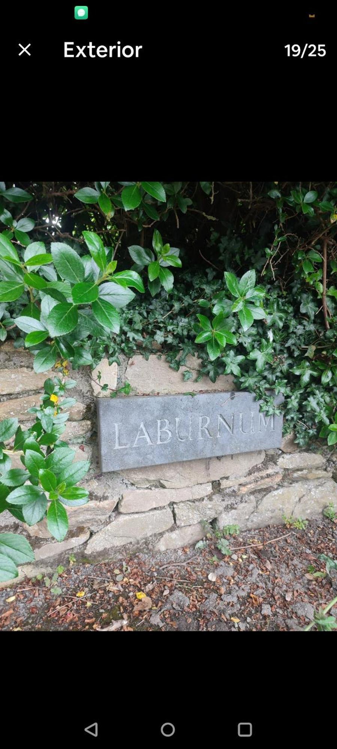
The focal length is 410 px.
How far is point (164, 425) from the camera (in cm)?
113.3
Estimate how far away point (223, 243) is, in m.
1.139
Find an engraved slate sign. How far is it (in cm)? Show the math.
Pixel: (182, 428)
Edge pixels: (98, 434), (281, 421)
Size in pixels = √((281 − 98)² + (434 − 421)²) = 183 px
True size ≈ 52.0 cm
Depth = focal length × true size / size in pixels = 410 × 52.0 / 183 = 116.5 cm
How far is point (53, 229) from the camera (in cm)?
107.1
